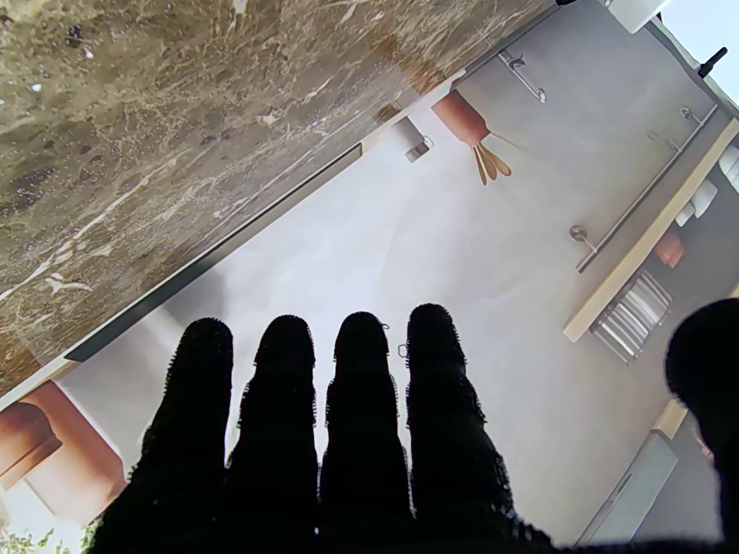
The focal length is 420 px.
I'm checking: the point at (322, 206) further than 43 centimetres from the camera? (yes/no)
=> yes
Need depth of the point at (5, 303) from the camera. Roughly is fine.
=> 28 centimetres
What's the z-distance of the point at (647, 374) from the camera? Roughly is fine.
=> 68 centimetres
